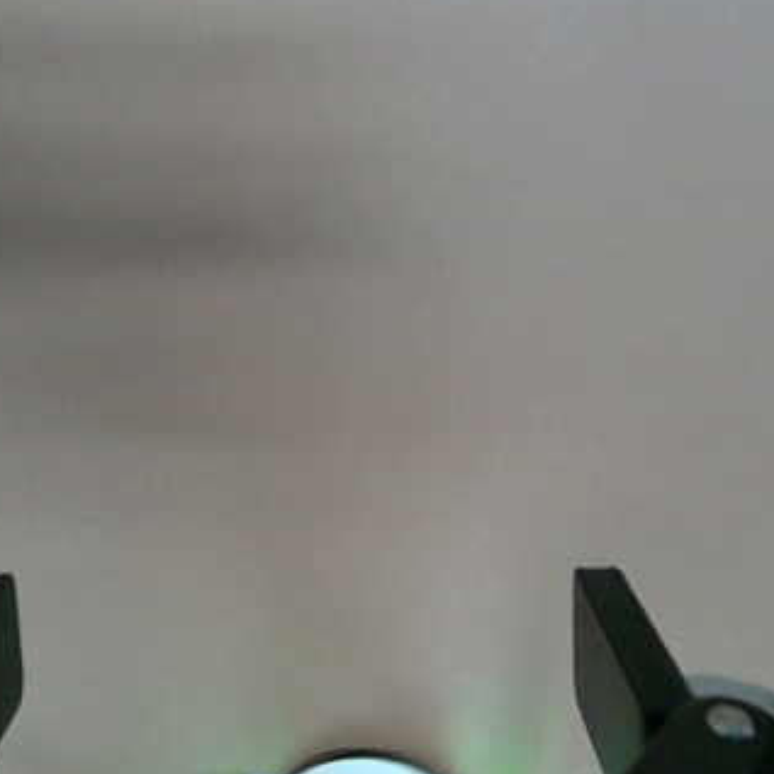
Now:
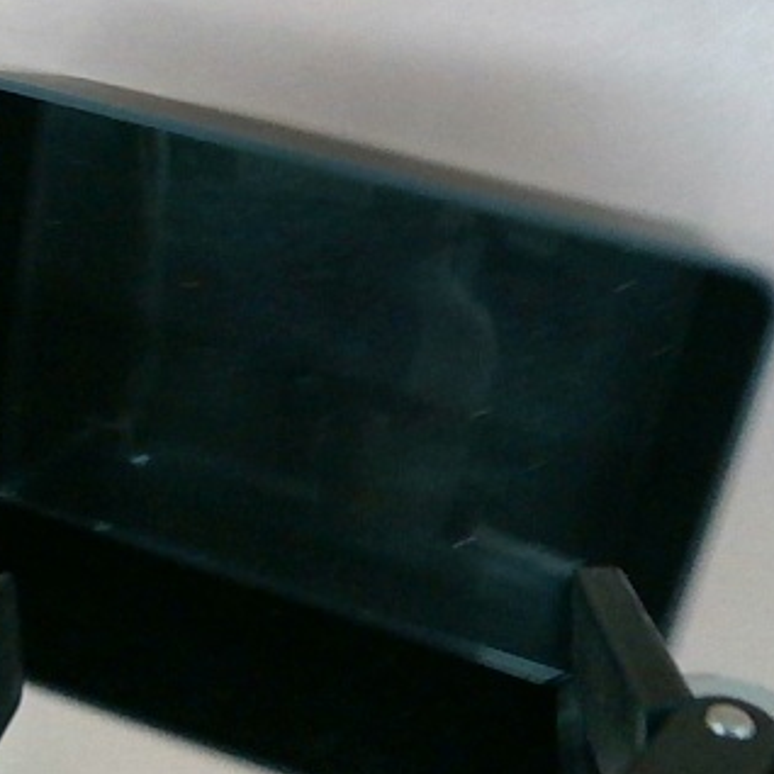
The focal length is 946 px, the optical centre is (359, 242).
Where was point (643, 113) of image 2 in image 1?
out of view
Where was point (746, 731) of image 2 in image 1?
on the gripper
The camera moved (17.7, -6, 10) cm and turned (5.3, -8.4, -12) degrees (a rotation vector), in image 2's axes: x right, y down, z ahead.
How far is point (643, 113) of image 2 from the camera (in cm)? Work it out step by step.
Match in image 1: out of view, so can't triangulate
Depth ≈ 38.5 cm
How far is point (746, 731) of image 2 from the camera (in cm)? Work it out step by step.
Match in image 1: it moves with the camera, so can't triangulate
Depth ≈ 10.1 cm
